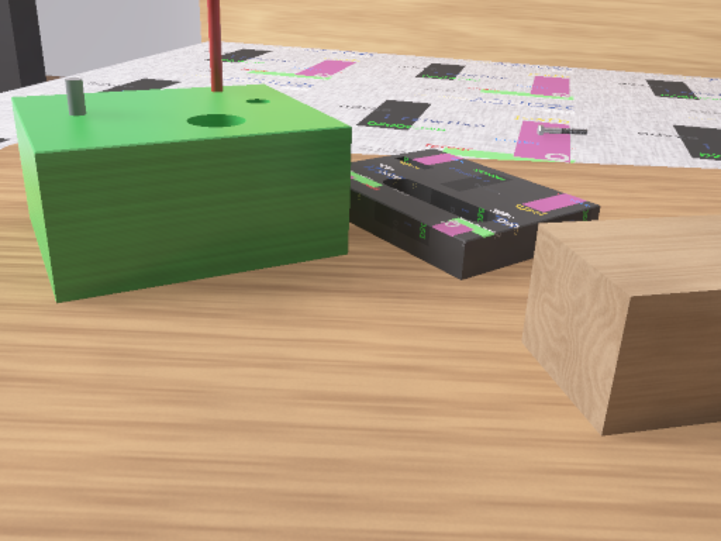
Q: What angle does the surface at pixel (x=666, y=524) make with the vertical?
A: 90°
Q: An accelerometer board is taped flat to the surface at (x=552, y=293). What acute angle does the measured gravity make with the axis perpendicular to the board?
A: 90°
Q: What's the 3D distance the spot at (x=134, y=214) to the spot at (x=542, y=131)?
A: 314 mm
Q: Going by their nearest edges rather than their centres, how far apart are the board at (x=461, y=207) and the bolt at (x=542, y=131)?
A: 130 mm
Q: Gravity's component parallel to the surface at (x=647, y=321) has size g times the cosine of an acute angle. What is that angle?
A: 0°
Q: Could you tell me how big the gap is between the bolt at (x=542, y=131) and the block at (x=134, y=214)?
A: 210 mm
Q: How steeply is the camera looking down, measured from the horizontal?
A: 24°
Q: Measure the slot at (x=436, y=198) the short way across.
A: 15 mm
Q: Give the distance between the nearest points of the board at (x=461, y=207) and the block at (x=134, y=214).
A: 11 mm
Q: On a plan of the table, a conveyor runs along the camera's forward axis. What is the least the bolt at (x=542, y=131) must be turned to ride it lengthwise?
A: 89°
